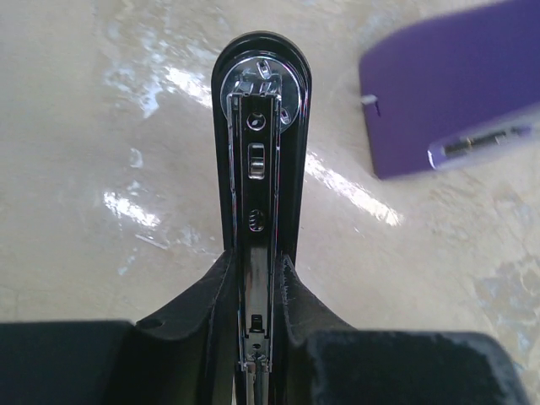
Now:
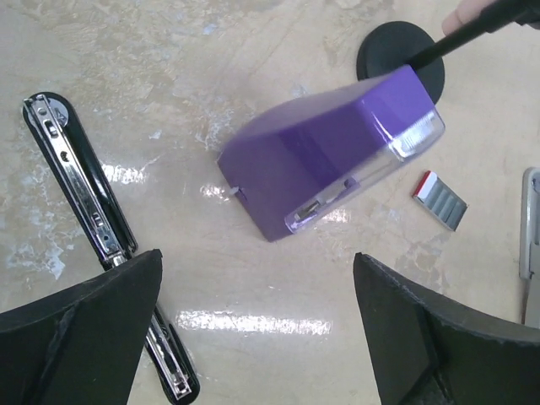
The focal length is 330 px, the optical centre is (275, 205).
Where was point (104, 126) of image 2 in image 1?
out of view
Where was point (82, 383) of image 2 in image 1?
on the gripper
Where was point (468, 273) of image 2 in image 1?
out of view
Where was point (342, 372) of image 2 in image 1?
hidden
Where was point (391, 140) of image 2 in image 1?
out of view
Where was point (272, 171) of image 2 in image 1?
[461, 69]
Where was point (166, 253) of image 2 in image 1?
hidden
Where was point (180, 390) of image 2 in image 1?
hidden
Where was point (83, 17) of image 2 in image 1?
out of view
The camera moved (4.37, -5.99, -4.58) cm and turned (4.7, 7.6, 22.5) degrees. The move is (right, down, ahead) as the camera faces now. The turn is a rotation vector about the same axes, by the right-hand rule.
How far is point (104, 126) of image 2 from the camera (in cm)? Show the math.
Same point in image 1: out of view, so can't triangulate
Estimated depth ≈ 28.9 cm
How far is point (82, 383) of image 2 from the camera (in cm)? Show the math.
Same point in image 1: it moves with the camera, so can't triangulate
Estimated depth ≈ 8.6 cm
